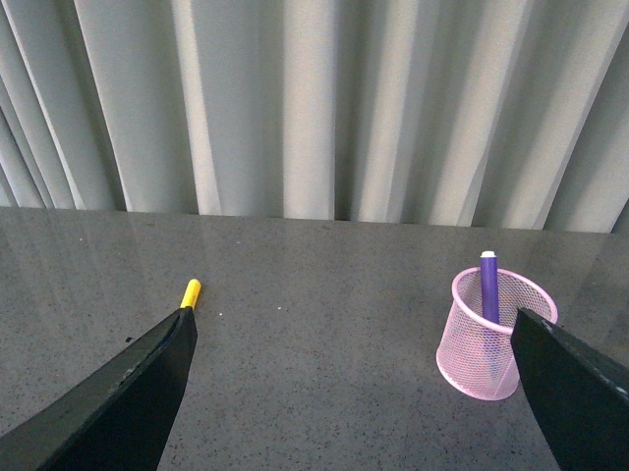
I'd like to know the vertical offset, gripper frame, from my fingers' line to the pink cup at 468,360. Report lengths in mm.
down by 206

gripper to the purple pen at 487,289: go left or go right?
right

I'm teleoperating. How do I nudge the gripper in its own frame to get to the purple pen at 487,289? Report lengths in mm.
right by 155; down by 155; forward by 219

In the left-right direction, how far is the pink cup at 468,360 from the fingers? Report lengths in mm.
right by 134

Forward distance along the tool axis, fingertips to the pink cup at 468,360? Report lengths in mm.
179

